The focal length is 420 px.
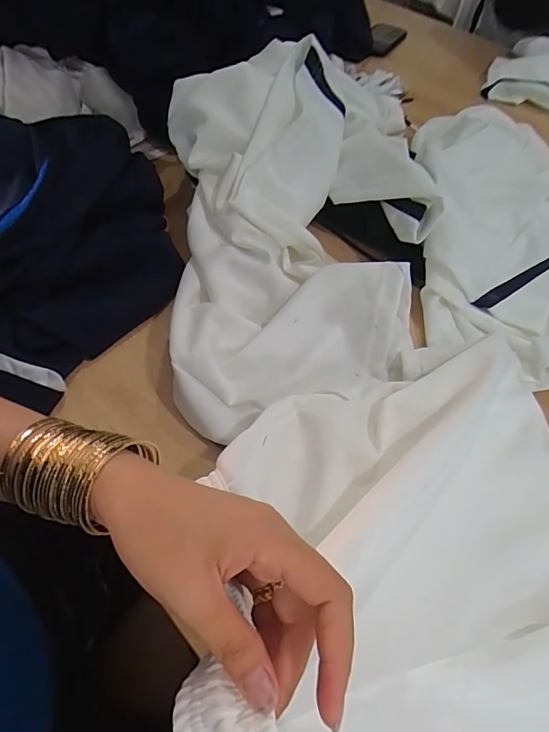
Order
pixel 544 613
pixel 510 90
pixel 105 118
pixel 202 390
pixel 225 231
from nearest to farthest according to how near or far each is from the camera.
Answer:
1. pixel 544 613
2. pixel 202 390
3. pixel 225 231
4. pixel 105 118
5. pixel 510 90

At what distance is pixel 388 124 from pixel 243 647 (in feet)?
2.188

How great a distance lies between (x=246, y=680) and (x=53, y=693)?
0.237 meters

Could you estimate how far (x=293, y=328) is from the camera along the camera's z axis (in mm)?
431

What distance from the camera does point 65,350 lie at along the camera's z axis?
0.412m

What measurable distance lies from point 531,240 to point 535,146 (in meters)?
0.219

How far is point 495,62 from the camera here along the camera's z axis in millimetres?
791

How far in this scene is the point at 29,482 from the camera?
0.730 ft

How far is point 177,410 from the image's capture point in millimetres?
399

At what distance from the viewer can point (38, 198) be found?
17.58 inches

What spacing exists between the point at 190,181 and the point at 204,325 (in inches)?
12.06

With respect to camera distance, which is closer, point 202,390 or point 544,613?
point 544,613

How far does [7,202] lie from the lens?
0.399 meters

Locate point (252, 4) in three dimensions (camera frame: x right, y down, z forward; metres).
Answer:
(-0.033, -0.526, 0.599)

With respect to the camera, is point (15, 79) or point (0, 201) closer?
point (0, 201)

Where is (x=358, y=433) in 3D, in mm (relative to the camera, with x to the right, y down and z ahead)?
(69, 55, 352)

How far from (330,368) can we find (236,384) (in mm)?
97

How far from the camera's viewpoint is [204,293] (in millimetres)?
429

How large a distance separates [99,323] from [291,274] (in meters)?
0.209

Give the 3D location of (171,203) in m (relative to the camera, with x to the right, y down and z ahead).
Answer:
(-0.143, -0.227, 0.581)

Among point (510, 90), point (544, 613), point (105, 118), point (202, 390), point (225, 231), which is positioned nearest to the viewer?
point (544, 613)

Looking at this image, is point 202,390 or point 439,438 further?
point 202,390

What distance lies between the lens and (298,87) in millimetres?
479
